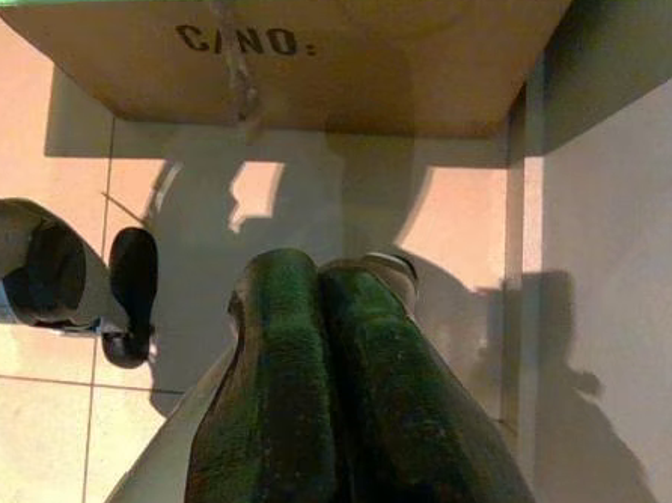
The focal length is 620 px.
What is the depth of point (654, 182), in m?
0.366
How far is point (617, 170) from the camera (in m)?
0.427
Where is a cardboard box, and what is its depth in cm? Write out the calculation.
Pixel: (300, 65)
Endpoints: (65, 73), (533, 63)
Span in the image = sqrt((533 - 65)^2 + (73 - 63)^2) = 468 px
True span: about 41.8 cm
Depth = focal length * true span / span in the image = 620 * 41.8 / 468 = 55.4 cm
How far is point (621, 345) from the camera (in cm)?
41.2
